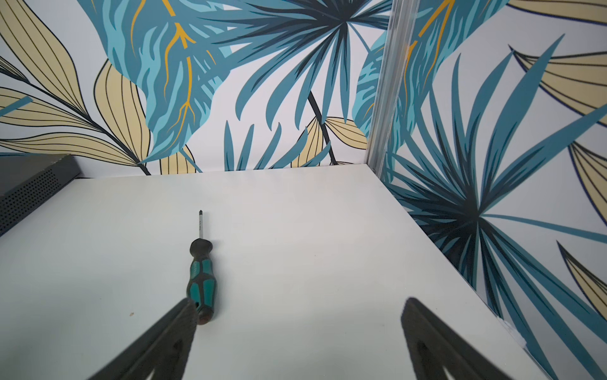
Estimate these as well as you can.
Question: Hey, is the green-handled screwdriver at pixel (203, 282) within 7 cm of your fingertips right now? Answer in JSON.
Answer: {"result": false}

